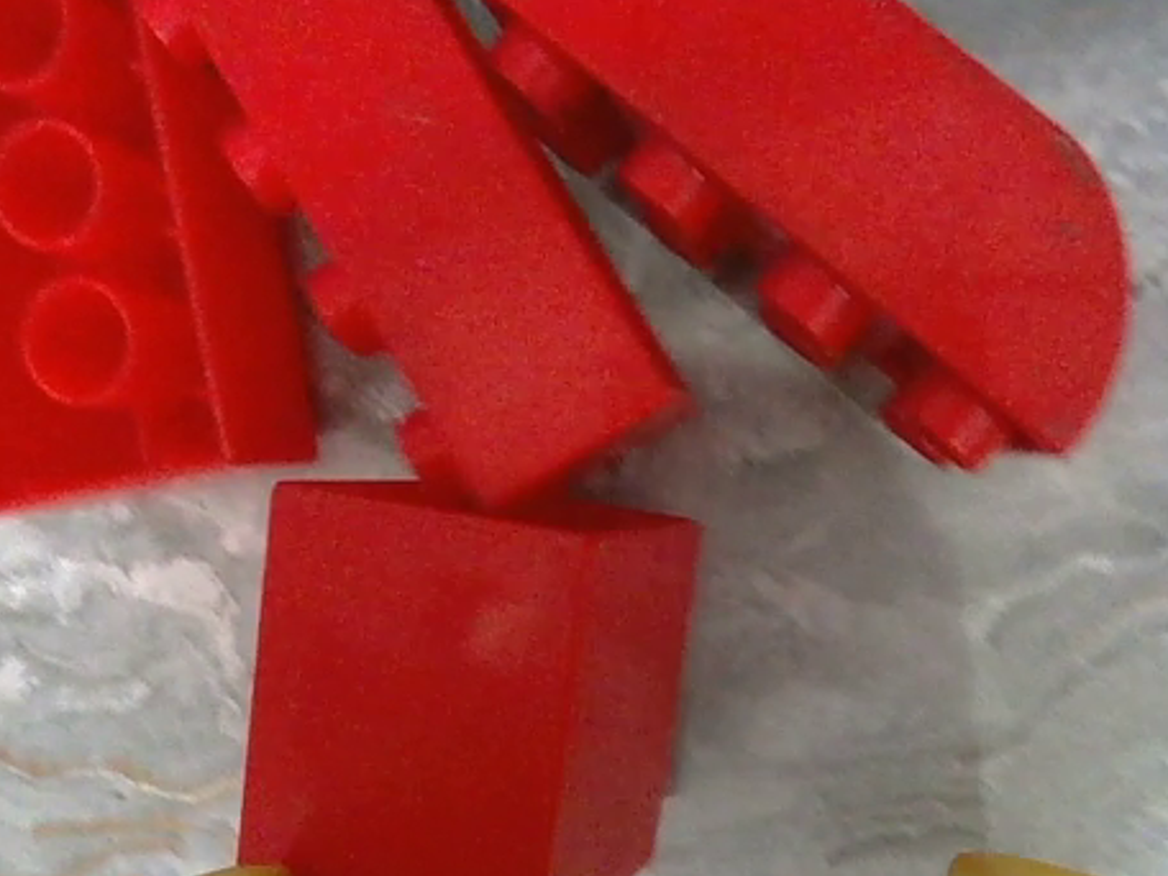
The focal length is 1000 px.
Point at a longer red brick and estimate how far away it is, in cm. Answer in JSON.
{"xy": [408, 224], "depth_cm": 8.4}
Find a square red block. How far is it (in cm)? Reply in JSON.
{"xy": [470, 723], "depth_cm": 8.5}
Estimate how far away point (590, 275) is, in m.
0.083
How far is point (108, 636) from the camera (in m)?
0.128
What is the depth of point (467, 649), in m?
0.084
